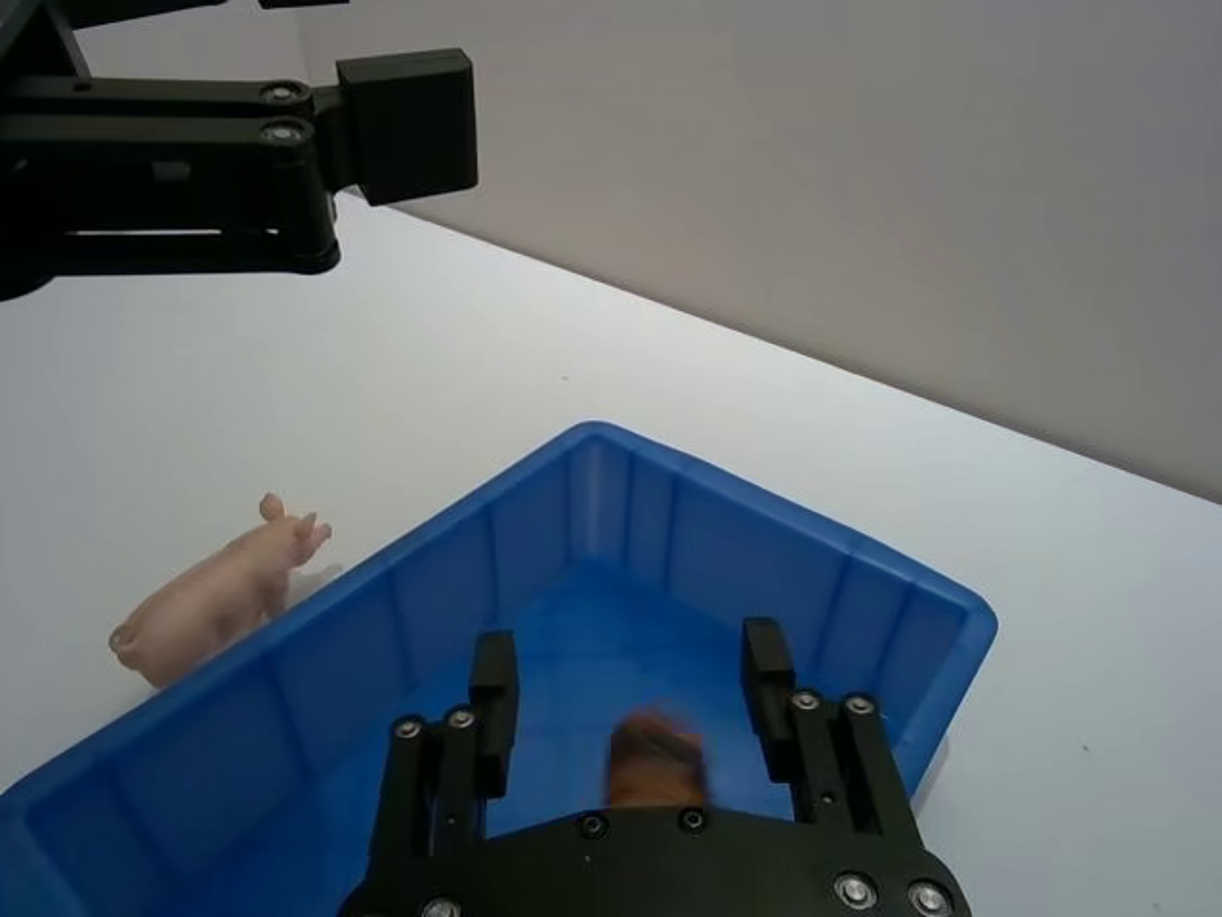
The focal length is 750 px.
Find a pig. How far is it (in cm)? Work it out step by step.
Pixel: (235, 591)
Edge pixels: (138, 671), (315, 518)
Size in the image = √((315 − 138)² + (671 − 518)²) = 234 px
True size ≈ 8.4 cm
Distance from the camera = focal length × true size ÷ size in the image = 750 × 8.4 ÷ 234 = 26.9 cm
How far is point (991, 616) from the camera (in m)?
0.244
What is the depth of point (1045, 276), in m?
0.418
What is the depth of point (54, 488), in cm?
40.0
